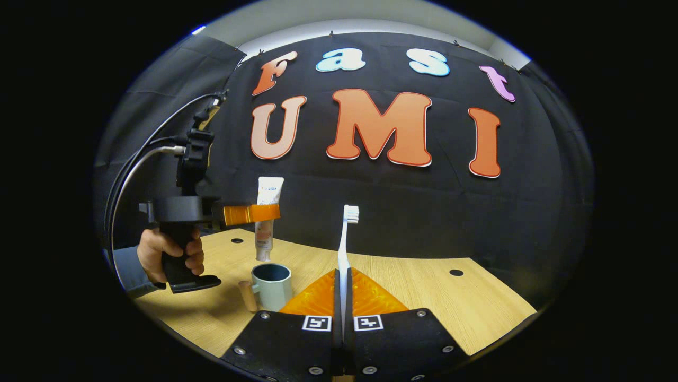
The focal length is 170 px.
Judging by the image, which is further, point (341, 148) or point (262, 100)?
point (262, 100)

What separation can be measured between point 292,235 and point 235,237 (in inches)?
9.07

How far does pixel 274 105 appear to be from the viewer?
589 millimetres

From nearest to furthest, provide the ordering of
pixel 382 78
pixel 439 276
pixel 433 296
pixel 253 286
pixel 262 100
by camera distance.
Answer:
pixel 253 286
pixel 433 296
pixel 439 276
pixel 382 78
pixel 262 100

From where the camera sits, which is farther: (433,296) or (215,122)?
(215,122)

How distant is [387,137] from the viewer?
0.482m

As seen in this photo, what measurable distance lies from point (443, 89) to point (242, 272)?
875mm

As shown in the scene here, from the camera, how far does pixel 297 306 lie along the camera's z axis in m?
0.080

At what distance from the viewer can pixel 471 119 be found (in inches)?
15.10

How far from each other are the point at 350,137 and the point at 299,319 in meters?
0.539

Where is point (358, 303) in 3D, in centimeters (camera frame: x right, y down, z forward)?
(1.1, 7.5, 8.4)

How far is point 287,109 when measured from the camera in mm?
572

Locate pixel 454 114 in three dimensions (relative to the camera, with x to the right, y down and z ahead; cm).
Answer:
(37.2, -30.1, 40.2)

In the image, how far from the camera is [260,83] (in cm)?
60.0

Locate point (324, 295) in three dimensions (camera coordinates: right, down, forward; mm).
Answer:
(-11, 77, 96)

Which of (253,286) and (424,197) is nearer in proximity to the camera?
(253,286)

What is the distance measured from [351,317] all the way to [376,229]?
0.495 metres

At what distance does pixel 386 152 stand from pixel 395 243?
0.342 meters

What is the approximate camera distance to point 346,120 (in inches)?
20.10

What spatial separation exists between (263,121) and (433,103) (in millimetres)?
666

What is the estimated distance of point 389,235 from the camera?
21.18 inches

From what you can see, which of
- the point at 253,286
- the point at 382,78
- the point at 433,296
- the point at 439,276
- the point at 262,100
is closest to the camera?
the point at 253,286

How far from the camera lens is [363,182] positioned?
0.534 metres
